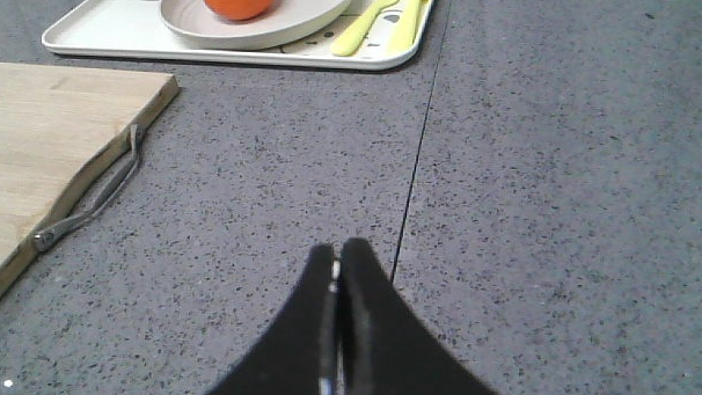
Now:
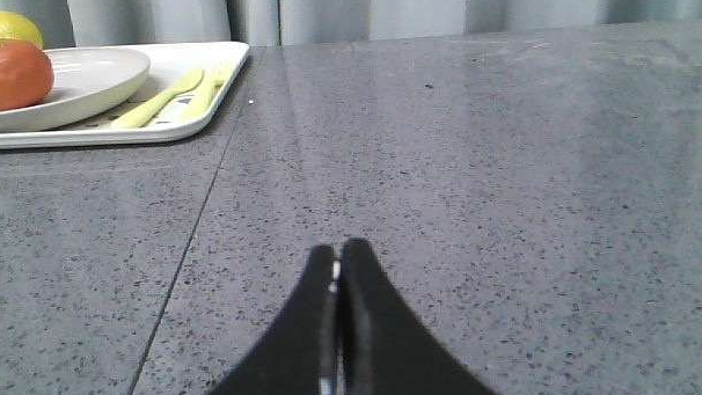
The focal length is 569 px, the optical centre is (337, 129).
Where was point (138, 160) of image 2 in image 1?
[356, 89]
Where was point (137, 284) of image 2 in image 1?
[373, 228]
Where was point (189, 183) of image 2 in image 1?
[403, 123]
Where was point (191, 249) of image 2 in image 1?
[413, 199]
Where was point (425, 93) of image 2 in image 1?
[644, 25]
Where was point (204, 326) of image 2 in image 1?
[431, 281]
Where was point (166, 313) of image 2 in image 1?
[399, 261]
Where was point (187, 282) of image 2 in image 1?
[412, 233]
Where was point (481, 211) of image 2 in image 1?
[695, 199]
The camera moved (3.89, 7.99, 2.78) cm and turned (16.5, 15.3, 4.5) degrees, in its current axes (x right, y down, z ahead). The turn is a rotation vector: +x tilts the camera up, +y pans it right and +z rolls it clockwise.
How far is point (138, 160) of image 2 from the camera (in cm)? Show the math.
In image 1: (356, 89)
Lens distortion: small
Without the rotation = (356, 89) rotated by (-16.5, -15.3, -4.5) degrees = (203, 262)
Shift in y = 262 - 160 = 102 px
Pixels from centre = 262 - 129 = 133 px
Depth = (focal length · move down - pixels from centre · move ahead) / shift = (569 · 7.99 - 133 · 2.78) / 102 = (4546.31 - 369.74) / 102 = 4176.57 / 102 = 40.9 cm
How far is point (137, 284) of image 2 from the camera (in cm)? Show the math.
In image 1: (373, 228)
Lens distortion: small
Without the rotation = (373, 228) rotated by (-16.5, -15.3, -4.5) degrees = (230, 418)
Shift in y = 418 - 284 = 134 px
Pixels from centre = 418 - 129 = 289 px
Depth = (focal length · move down - pixels from centre · move ahead) / shift = (569 · 7.99 - 289 · 2.78) / 134 = (4546.31 - 803.42) / 134 = 3742.89 / 134 = 27.9 cm
